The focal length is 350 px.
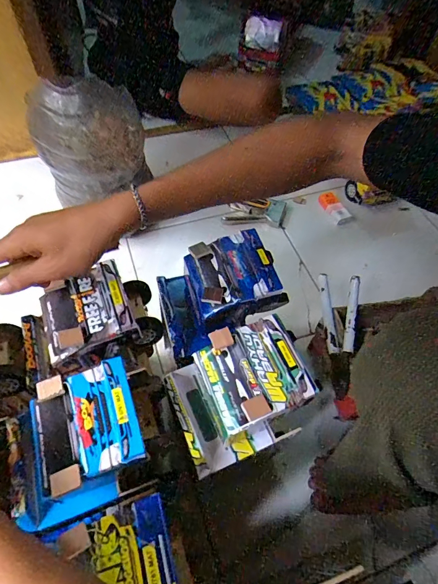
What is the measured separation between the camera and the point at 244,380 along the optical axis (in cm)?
37.3

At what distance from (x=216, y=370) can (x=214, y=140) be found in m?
0.953

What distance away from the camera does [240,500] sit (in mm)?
592

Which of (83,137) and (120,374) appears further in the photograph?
(83,137)

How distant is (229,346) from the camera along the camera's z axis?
39.0 centimetres

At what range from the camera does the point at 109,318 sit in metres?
0.397

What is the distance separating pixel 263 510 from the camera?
58.7cm

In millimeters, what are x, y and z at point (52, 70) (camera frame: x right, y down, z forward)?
(-419, -555, 888)

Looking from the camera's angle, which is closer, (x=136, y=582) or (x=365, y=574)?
(x=136, y=582)

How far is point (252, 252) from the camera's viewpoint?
0.455 meters

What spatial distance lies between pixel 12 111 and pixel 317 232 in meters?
0.856

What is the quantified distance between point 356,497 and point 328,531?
0.071m

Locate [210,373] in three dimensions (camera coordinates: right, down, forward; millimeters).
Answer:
(-10, 90, 388)

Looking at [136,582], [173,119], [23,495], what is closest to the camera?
[136,582]

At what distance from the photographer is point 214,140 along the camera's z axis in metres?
1.146

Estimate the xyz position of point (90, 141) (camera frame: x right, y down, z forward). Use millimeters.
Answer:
(-229, -266, 628)

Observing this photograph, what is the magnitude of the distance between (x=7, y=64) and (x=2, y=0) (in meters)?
0.133

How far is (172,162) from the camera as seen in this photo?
40.93 inches

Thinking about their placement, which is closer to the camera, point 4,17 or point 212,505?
point 212,505

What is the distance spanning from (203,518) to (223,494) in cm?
4.7

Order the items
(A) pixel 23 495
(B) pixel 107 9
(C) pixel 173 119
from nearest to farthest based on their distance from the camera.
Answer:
(A) pixel 23 495, (B) pixel 107 9, (C) pixel 173 119

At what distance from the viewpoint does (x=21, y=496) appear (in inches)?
13.61

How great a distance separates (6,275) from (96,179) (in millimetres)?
405
